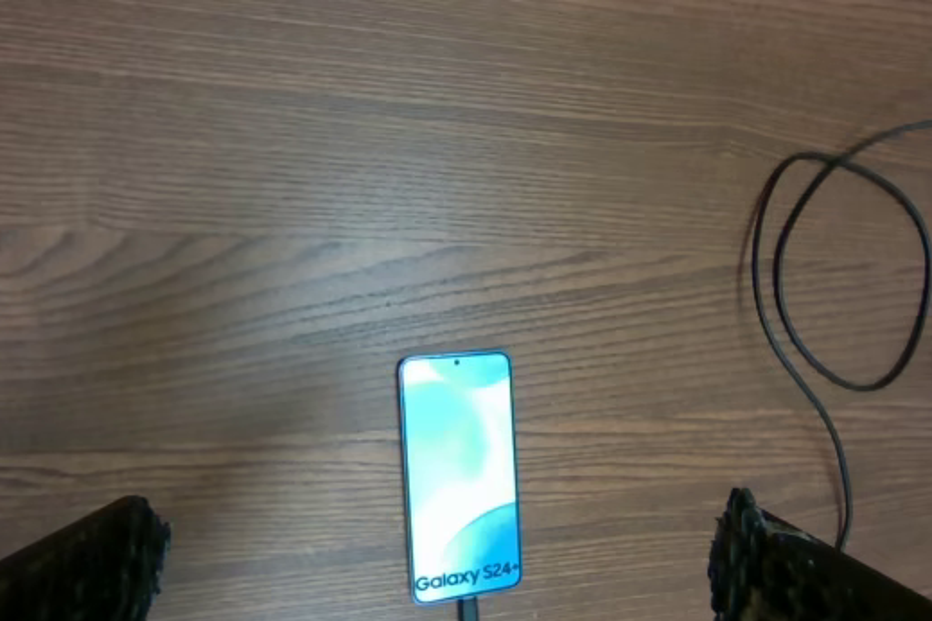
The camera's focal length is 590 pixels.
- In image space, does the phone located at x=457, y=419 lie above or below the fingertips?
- above
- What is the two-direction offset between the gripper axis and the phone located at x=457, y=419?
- 0.3in right; 5.8in down
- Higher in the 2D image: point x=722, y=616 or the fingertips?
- the fingertips
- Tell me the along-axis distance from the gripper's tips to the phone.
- 9.4in
